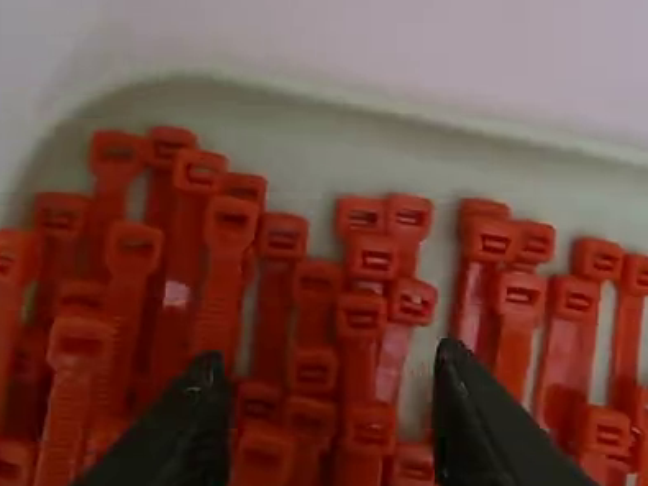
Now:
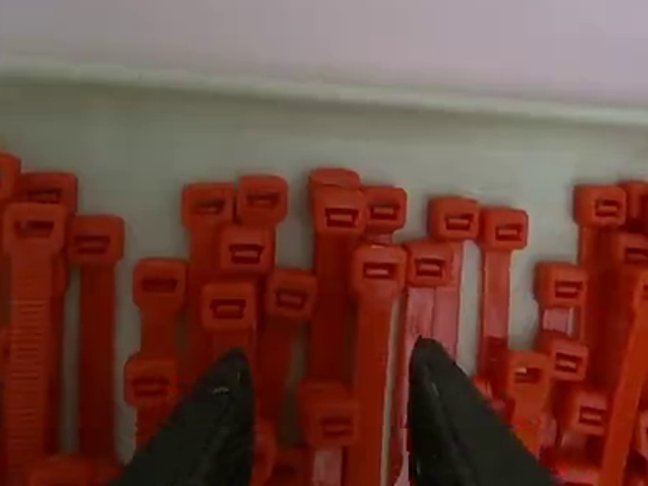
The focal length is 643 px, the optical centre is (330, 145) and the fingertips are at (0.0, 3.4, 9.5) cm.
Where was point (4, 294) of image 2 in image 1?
[200, 279]
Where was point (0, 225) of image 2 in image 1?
[203, 217]
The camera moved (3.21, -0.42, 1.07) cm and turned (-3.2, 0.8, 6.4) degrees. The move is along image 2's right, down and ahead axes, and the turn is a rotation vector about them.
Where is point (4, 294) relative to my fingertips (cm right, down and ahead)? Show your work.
Match in image 1: (200, 279)
Lens distortion: small
Without the rotation = (200, 279) rotated by (3.2, -0.8, -6.4) degrees = (206, 256)
Parallax in x = 206 - 4 = 202 px
Pixels from centre = 206 - 330 = -124 px
Depth = (focal length * move right - pixels from centre * move ahead) / parallax = (643 * 3.21 - (-124) * 1.07) / 202 = (2064.03 - (-132.68)) / 202 = 2196.71 / 202 = 10.9 cm
Right of the camera = (x - centre x) * depth / focal length = (4 - 330) * 10.9 / 643 = -5.5 cm
Down from the camera = (y - centre y) * depth / focal length = (294 - 145) * 10.9 / 643 = 2.5 cm
Offset = (right, down, depth) - fingertips = (-5.5, 2.5, 10.9) - (0.0, 3.4, 9.5) = (-5.5, -0.9, 1.4) cm
If I closed now, would that point be between the fingertips? no
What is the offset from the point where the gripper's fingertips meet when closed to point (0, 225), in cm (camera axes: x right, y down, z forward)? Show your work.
Match in image 1: (203, 217)
Lens distortion: small
Without the rotation = (203, 217) rotated by (3.2, -0.8, -6.4) degrees = (201, 195)
Parallax in x = 201 - 0 = 201 px
Pixels from centre = 201 - 330 = -129 px
Depth = (focal length * move right - pixels from centre * move ahead) / parallax = (643 * 3.21 - (-129) * 1.07) / 201 = (2064.03 - (-138.03)) / 201 = 2202.06 / 201 = 11.0 cm
Right of the camera = (x - centre x) * depth / focal length = (0 - 330) * 11.0 / 643 = -5.6 cm
Down from the camera = (y - centre y) * depth / focal length = (225 - 145) * 11.0 / 643 = 1.4 cm
Offset = (right, down, depth) - fingertips = (-5.6, 1.4, 11.0) - (0.0, 3.4, 9.5) = (-5.6, -2.0, 1.5) cm
If I closed now, would that point be between the fingertips? no
